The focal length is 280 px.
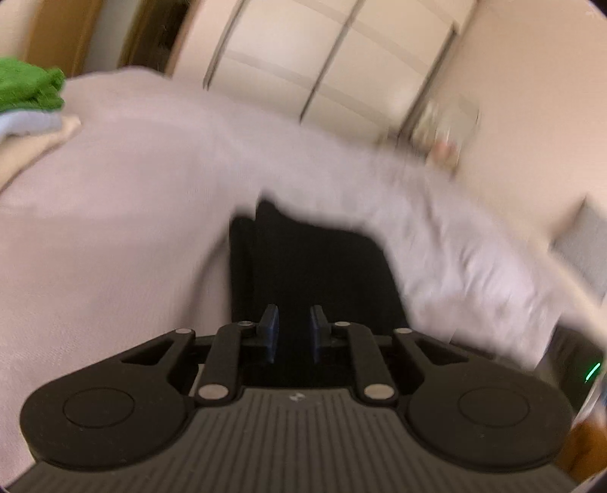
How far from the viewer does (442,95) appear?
7.045ft

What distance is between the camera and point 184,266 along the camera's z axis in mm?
240

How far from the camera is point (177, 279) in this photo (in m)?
0.223

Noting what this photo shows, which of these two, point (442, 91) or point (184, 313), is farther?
point (442, 91)

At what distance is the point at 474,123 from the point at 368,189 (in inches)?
70.29

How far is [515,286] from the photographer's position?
0.683 m

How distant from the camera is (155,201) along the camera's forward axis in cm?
30.4

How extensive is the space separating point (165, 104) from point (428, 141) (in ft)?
7.688

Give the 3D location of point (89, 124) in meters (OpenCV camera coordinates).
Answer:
(-0.369, -0.208, 0.358)

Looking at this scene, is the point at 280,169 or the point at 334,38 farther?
the point at 334,38

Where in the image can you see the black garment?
(304, 266)

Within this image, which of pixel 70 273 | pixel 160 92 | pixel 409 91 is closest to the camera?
pixel 70 273

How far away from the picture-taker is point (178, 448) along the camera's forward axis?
1.55 inches

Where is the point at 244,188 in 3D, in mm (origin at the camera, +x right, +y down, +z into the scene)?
(-88, -88, 440)

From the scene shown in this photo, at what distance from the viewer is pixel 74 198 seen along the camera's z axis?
9.45 inches

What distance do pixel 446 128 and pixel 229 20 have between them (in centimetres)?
204.4

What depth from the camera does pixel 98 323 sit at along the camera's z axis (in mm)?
148

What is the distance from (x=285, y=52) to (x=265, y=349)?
8.010ft
